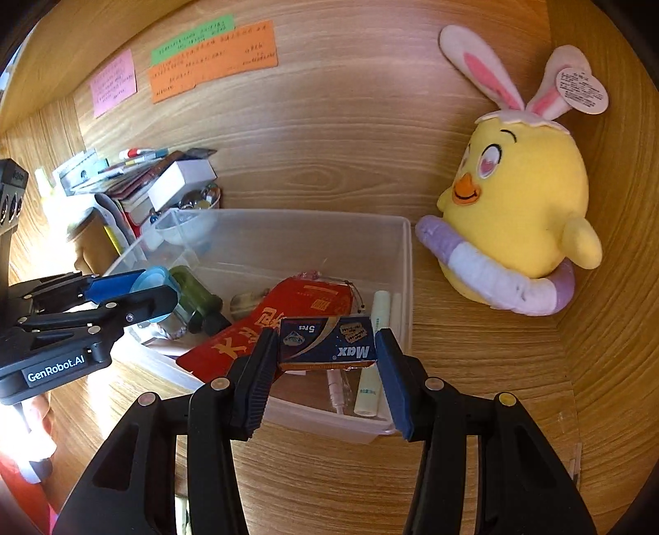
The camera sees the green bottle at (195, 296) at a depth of 19 cm.
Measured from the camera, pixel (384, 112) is 23 cm away.
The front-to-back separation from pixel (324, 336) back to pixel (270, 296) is 6 cm.
